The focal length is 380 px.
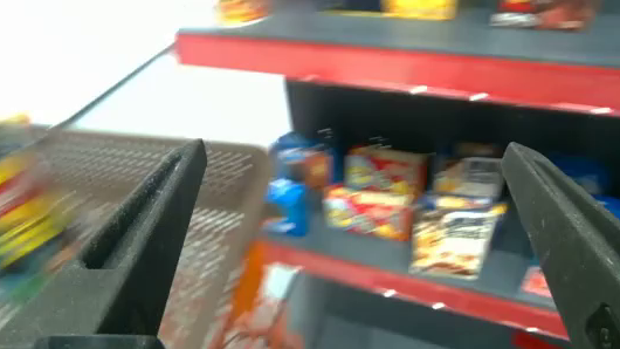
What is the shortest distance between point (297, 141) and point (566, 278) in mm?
709

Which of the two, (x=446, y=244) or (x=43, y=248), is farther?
(x=446, y=244)

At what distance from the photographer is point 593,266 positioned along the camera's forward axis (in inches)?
3.13

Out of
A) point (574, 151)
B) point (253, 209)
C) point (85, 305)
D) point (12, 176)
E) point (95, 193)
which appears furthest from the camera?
point (574, 151)

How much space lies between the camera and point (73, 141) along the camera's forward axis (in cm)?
43.3

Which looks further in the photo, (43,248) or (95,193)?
(95,193)

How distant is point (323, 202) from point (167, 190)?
687 mm

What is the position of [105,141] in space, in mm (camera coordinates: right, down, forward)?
(-217, -36, 422)

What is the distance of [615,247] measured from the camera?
0.266 feet

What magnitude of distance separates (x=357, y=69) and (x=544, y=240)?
35.4 cm

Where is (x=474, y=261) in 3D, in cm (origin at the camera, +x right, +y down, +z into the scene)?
(25.9, 13.6, 59.7)

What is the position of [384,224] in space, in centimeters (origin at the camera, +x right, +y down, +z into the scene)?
(13.5, 8.9, 69.2)

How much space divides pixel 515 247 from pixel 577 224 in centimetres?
65.4

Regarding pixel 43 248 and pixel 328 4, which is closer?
pixel 43 248

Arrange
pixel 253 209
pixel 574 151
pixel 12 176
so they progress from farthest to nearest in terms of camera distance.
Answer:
pixel 574 151
pixel 253 209
pixel 12 176

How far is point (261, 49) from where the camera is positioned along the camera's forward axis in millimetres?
454

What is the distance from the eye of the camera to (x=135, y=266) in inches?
3.18

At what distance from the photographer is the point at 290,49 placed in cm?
44.2

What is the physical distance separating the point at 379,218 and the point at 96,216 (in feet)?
1.444

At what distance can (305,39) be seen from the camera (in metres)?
0.435

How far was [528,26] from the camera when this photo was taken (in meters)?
0.411

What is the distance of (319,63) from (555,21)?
25.4 centimetres

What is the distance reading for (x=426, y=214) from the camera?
57.1cm
